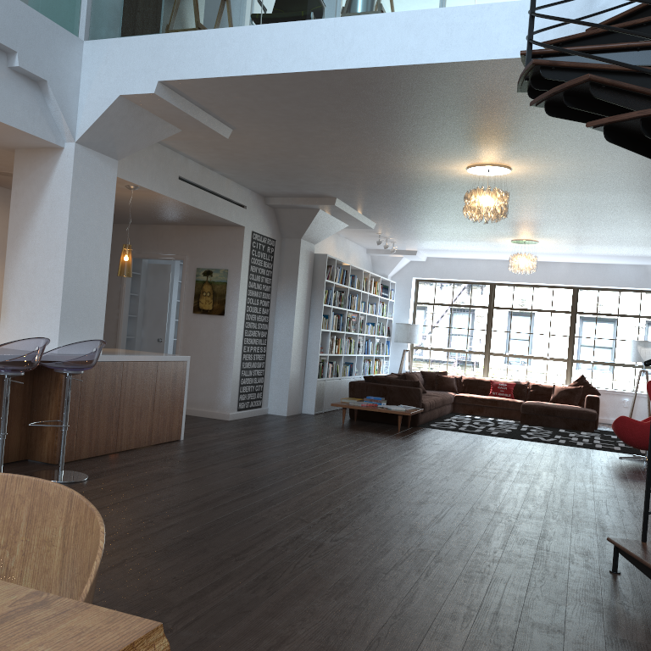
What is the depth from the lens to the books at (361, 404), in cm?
1041.7
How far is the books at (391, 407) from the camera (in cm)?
1025.0
